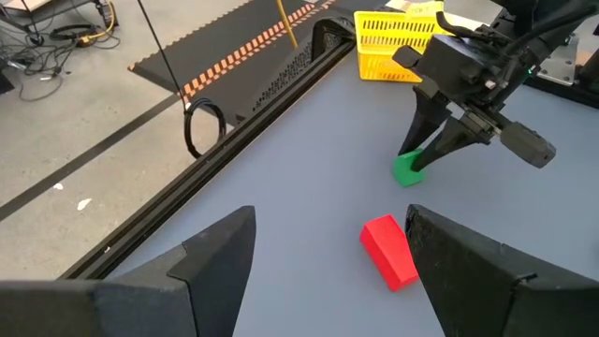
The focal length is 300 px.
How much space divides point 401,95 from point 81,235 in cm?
131.8

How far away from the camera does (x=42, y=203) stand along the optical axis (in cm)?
128.3

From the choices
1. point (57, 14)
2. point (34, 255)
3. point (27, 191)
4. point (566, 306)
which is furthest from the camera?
point (57, 14)

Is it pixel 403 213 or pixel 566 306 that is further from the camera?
pixel 403 213

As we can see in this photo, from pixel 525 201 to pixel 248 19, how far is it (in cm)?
240.0

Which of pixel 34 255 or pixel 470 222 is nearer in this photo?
pixel 470 222

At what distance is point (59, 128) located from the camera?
61.43 inches

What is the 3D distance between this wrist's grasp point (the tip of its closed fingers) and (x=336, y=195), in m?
0.23

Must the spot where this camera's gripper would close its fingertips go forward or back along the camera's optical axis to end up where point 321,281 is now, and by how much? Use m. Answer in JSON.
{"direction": "forward", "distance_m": 0.164}

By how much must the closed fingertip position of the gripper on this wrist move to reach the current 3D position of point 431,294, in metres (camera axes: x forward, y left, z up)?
(-0.021, -0.028, -0.017)

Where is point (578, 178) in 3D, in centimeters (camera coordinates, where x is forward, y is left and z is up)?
(36.2, -33.4, -0.8)

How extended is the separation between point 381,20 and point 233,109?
4.206 feet

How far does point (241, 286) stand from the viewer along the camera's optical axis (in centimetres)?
9.1

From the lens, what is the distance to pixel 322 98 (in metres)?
0.44

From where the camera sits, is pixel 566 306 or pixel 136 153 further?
pixel 136 153

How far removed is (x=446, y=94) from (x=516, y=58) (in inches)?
2.24

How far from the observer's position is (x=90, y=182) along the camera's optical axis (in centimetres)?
135.8

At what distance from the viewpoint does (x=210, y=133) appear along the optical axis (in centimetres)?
150.6

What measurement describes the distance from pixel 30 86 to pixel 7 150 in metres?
0.52

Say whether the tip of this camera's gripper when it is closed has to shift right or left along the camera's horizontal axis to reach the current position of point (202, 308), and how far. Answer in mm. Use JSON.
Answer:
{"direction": "left", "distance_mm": 32}

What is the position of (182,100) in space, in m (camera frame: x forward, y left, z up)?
(1.692, 0.666, 0.397)

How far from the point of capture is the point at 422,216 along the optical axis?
9.4cm

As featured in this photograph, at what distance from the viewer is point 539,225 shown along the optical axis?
321 millimetres

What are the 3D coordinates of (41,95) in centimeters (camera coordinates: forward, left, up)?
(171.9, 149.4, 43.3)

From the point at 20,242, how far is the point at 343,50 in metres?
1.43

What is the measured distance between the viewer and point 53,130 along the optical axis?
155.5 cm

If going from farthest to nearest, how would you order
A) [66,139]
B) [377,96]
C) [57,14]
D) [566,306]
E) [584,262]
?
[57,14]
[66,139]
[377,96]
[584,262]
[566,306]
